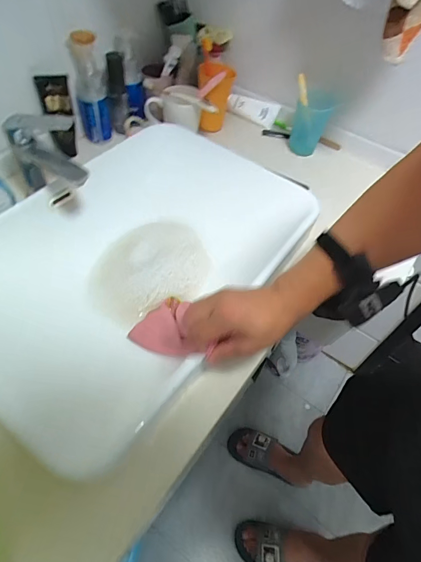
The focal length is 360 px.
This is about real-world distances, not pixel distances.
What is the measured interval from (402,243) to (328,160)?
53.2cm

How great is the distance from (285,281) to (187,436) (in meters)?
0.24

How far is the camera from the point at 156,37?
0.81 meters

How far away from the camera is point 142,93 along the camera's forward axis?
2.566 ft

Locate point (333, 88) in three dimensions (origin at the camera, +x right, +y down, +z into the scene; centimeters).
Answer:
(25.0, -39.0, 73.1)

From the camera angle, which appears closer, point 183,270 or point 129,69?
point 183,270

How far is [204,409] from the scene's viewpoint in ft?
1.60

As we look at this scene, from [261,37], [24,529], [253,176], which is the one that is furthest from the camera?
[261,37]

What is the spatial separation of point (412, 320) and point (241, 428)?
0.63 metres

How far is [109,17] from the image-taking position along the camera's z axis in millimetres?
663

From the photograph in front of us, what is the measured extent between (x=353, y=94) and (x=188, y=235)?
0.45 meters

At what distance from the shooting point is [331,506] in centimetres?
106.8

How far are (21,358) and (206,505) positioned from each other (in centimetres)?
71.4

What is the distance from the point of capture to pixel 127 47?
0.71 meters

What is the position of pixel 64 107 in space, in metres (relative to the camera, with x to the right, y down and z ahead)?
(-0.273, -0.324, 0.673)

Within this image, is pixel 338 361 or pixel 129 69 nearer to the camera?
pixel 129 69

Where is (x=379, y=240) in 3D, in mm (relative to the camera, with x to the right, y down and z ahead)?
(174, -41, 371)

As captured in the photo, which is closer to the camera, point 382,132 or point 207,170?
point 207,170

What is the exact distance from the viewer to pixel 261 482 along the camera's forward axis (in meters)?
1.11

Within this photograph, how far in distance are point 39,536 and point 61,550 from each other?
0.093 ft

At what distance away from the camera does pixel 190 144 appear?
2.346ft

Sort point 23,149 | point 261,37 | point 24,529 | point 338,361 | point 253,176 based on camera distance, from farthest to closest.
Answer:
point 338,361
point 261,37
point 253,176
point 23,149
point 24,529

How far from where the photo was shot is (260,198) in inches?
27.97
